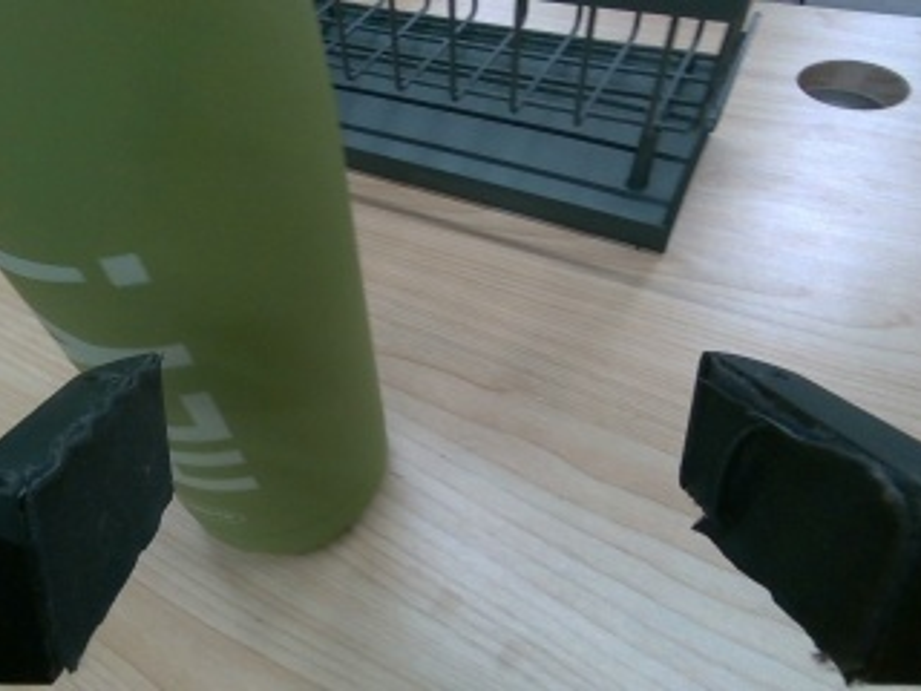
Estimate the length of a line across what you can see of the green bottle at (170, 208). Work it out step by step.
Actual span ≈ 6.4 cm
Edge pixels: (31, 303), (333, 97)
Span in the image = √((333 - 31)² + (303 - 97)²) = 366 px
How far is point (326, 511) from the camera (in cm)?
17.8
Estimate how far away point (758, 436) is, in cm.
7.5
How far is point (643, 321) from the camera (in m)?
0.24
